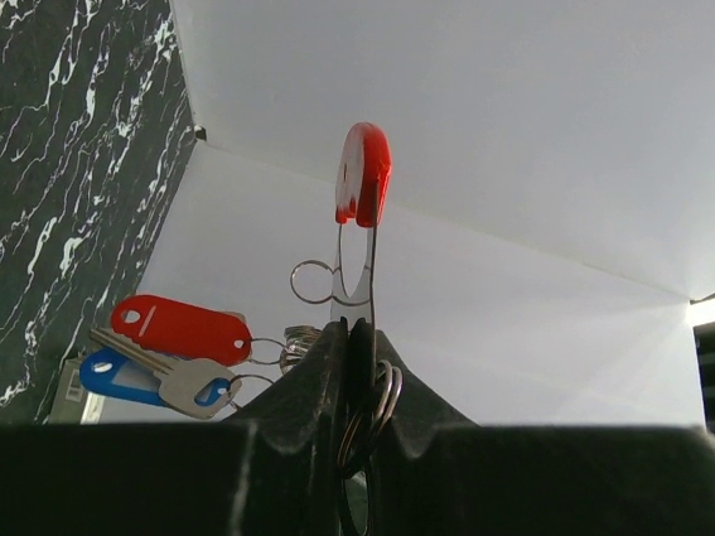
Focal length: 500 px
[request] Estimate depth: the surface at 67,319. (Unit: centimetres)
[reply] 49.7 centimetres.
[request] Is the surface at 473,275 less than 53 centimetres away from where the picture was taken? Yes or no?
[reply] No.
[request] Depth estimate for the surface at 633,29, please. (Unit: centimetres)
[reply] 48.9 centimetres.
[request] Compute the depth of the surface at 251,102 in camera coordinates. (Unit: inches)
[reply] 28.3 inches.
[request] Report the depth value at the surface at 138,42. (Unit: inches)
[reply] 19.2 inches.
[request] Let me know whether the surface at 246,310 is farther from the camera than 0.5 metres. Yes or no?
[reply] Yes.
